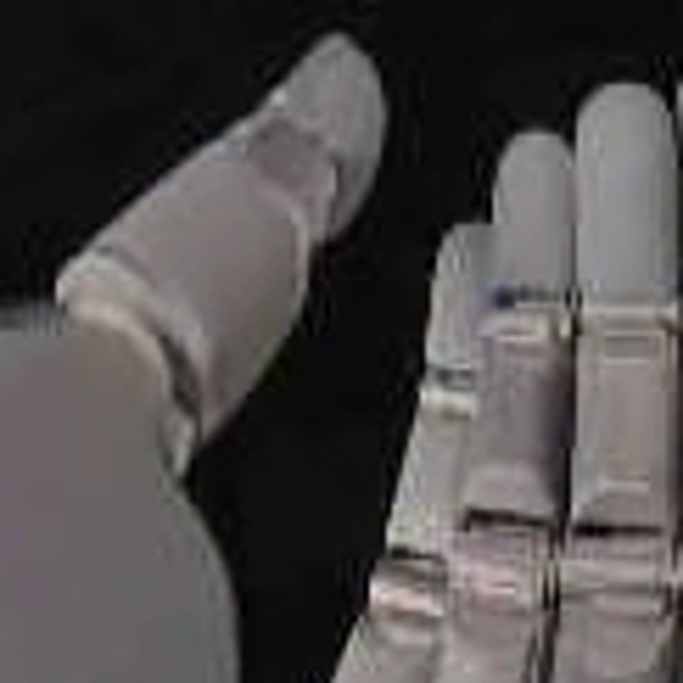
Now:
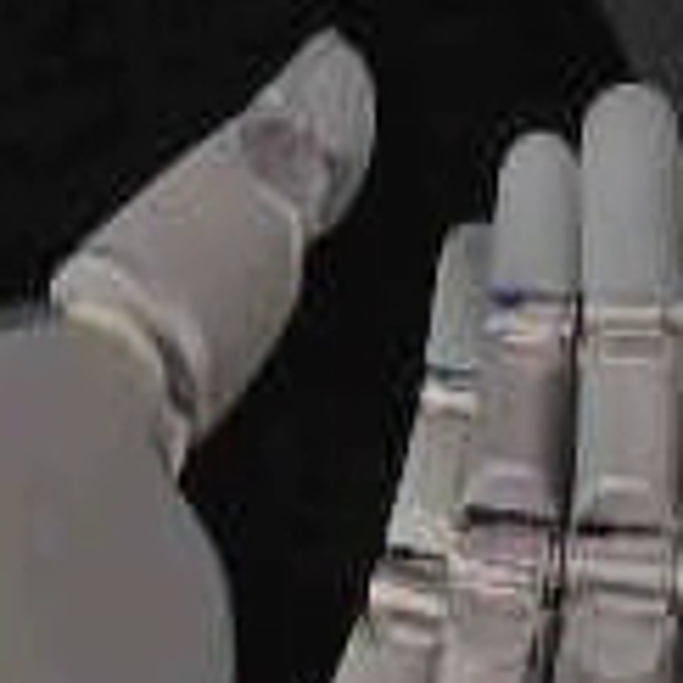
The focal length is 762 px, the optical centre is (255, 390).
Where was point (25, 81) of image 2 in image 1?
[77, 53]
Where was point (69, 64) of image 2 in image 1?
[119, 34]
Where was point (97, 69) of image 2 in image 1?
[146, 37]
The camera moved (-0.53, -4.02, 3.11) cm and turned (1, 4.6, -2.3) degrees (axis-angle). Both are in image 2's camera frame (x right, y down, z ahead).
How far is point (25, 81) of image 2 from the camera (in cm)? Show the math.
Same point in image 1: (77, 53)
Lens distortion: too large to triangulate
Depth: about 101.6 cm
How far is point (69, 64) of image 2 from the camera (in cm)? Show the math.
Same point in image 1: (119, 34)
Lens distortion: too large to triangulate
Depth: about 100.7 cm
